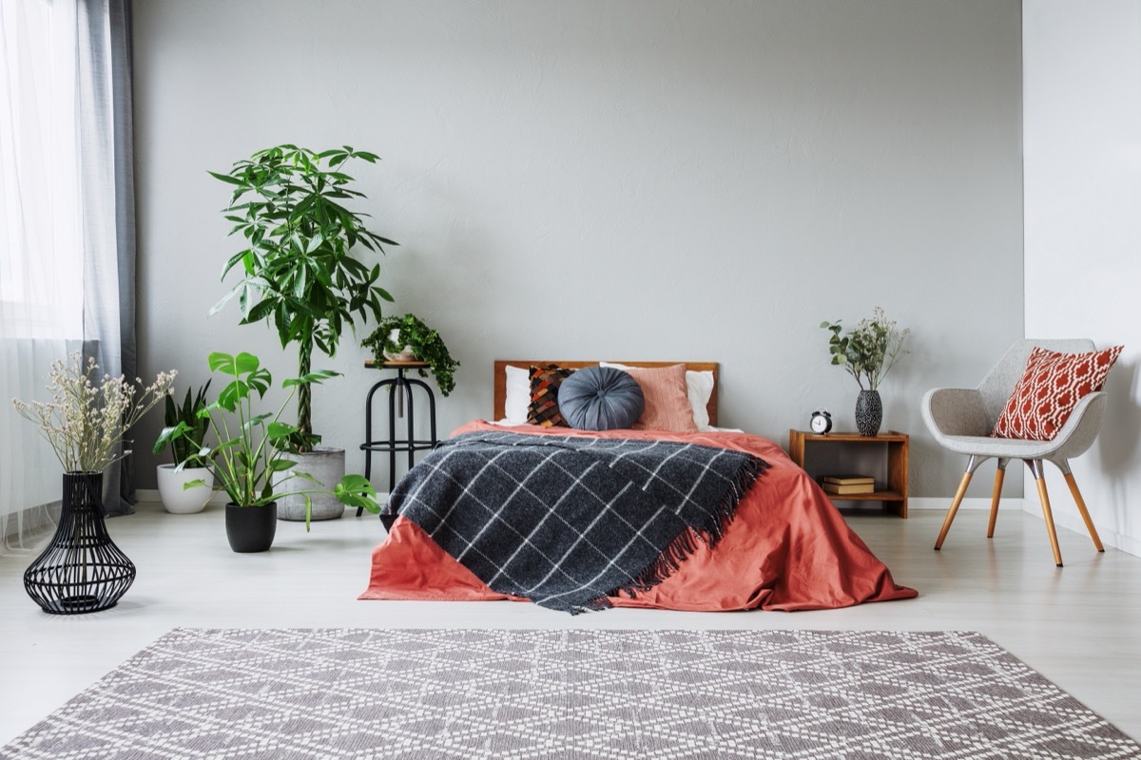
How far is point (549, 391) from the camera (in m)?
4.473
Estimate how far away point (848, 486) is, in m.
4.648
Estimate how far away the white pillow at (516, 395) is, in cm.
469.1
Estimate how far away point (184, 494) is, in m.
4.586
